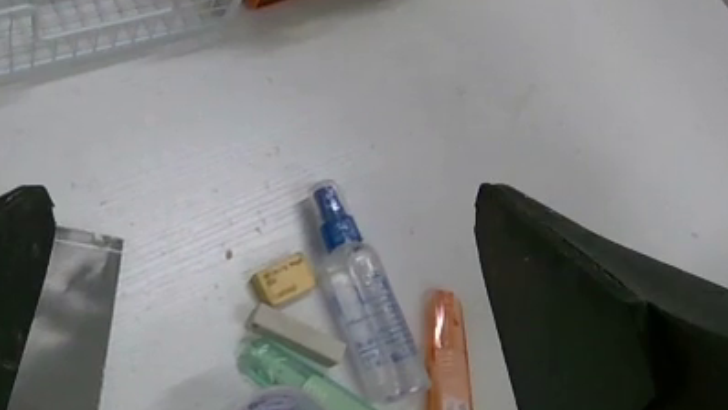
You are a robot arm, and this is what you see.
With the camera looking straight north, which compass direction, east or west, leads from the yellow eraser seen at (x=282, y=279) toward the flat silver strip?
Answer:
west
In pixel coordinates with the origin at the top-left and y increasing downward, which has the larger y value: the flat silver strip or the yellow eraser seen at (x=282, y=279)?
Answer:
the flat silver strip
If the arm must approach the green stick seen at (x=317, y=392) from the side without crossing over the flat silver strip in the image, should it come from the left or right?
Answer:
right
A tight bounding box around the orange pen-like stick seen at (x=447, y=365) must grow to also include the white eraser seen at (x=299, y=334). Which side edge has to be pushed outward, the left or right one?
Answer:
left
